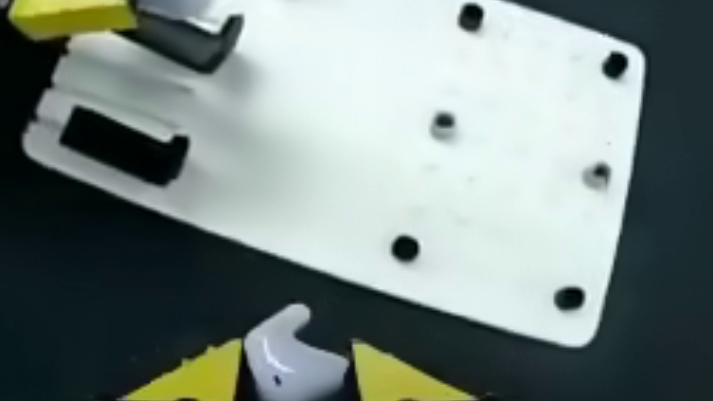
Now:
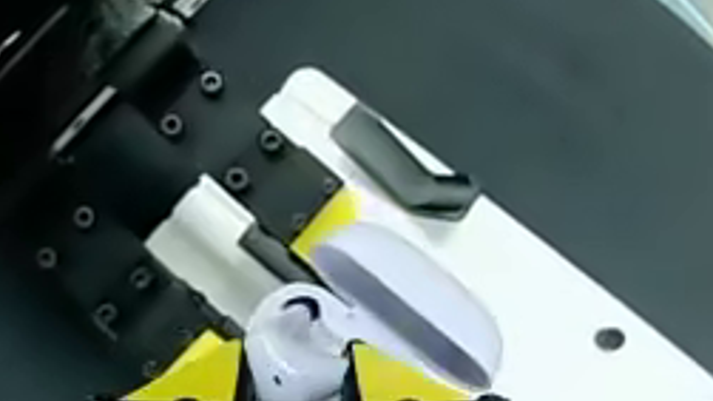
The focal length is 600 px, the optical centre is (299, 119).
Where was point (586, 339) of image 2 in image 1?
[450, 26]
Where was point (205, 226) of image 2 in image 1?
[97, 49]
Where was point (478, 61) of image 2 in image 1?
out of view
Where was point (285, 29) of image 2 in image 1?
out of view
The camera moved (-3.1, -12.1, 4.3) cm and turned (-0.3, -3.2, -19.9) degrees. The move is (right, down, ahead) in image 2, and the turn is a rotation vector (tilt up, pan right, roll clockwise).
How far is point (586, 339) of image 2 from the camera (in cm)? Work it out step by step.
In image 1: (450, 26)
Lens distortion: too large to triangulate
Depth by eye ~ 24.6 cm
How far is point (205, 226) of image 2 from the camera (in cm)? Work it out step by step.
In image 1: (97, 49)
Lens distortion: too large to triangulate
Depth by eye ~ 26.8 cm
